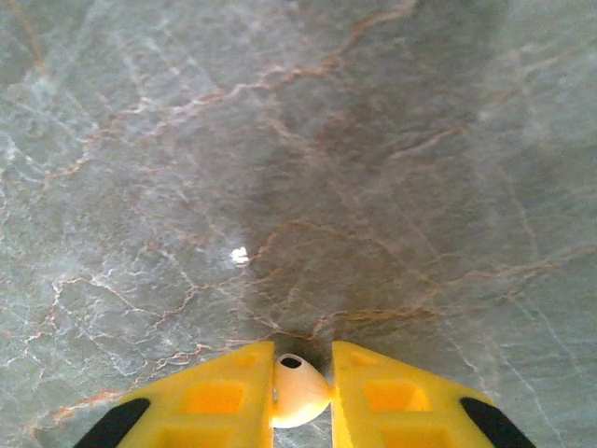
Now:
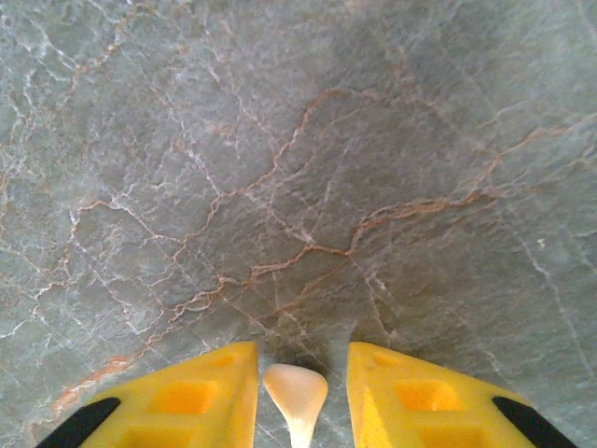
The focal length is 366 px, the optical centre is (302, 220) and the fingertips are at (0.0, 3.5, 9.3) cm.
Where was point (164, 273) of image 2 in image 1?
[146, 336]
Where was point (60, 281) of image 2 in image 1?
[48, 332]
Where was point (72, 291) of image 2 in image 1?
[60, 340]
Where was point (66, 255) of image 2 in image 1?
[52, 314]
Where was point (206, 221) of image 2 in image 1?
[182, 304]
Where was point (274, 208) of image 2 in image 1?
[244, 301]
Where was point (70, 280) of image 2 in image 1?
[58, 332]
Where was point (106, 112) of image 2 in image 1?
[80, 212]
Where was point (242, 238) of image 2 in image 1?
[215, 319]
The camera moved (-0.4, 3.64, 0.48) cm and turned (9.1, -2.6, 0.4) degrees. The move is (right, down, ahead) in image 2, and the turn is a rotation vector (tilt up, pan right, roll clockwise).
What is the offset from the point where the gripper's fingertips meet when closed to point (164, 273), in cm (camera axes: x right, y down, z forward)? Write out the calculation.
Match in image 1: (146, 336)
Lens distortion: small
Corrected for the turn = (146, 336) rotated by (-9.1, 2.6, -0.4) degrees = (157, 402)
Parallax in y = 402 - 273 = 129 px
Pixels from centre = 402 - 220 = 182 px
Depth = (focal length × move down - pixels from centre × move ahead) / parallax = (366 × 3.64 - 182 × 0.48) / 129 = (1332.24 - 87.36) / 129 = 1244.88 / 129 = 9.7 cm
Right of the camera = (x - centre x) × depth / focal length = (164 - 302) × 9.7 / 366 = -3.7 cm
Down from the camera = (y - centre y) × depth / focal length = (273 - 220) × 9.7 / 366 = 1.4 cm
From the fingertips = (right, down, depth) - fingertips = (-3.7, 1.4, 9.7) - (0.0, 3.5, 9.3) = (-3.7, -2.1, 0.4) cm
Is that point where the fingertips would close? no
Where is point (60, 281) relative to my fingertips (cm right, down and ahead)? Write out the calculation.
Match in image 1: (48, 332)
Lens distortion: small
Corrected for the turn = (48, 332) rotated by (-9.1, 2.6, -0.4) degrees = (58, 397)
Parallax in y = 397 - 281 = 116 px
Pixels from centre = 397 - 220 = 177 px
Depth = (focal length × move down - pixels from centre × move ahead) / parallax = (366 × 3.64 - 177 × 0.48) / 116 = (1332.24 - 84.96) / 116 = 1247.28 / 116 = 10.8 cm
Right of the camera = (x - centre x) × depth / focal length = (60 - 302) × 10.8 / 366 = -7.1 cm
Down from the camera = (y - centre y) × depth / focal length = (281 - 220) × 10.8 / 366 = 1.8 cm
From the fingertips = (right, down, depth) - fingertips = (-7.1, 1.8, 10.8) - (0.0, 3.5, 9.3) = (-7.1, -1.7, 1.5) cm
Is that point where the fingertips would close? no
